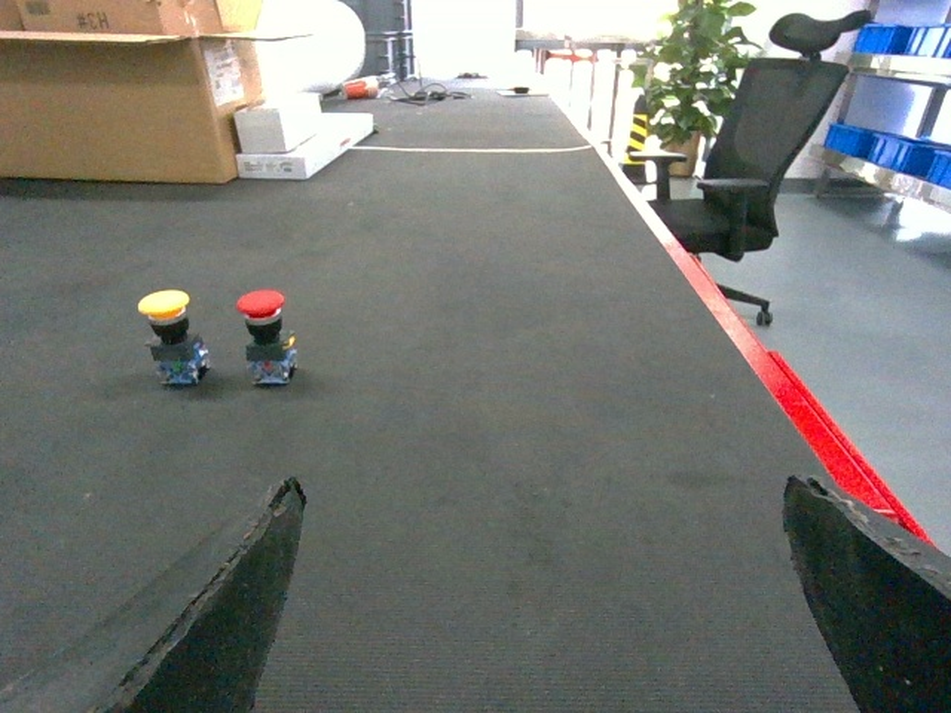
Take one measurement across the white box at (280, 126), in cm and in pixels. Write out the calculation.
Real size ≈ 9.7 cm
Edges: (275, 100), (286, 150)
Size in the image = √((286 − 275)² + (150 − 100)²) = 51 px
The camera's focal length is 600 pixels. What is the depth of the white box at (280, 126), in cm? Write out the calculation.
Distance = focal length × real size / size in the image = 600 × 9.7 / 51 = 114.1 cm
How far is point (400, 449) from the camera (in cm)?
45.2
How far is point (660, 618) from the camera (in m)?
0.33
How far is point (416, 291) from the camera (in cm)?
71.2
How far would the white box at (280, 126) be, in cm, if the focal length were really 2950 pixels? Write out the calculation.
Distance = focal length × real size / size in the image = 2950 × 9.7 / 51 = 561.1 cm
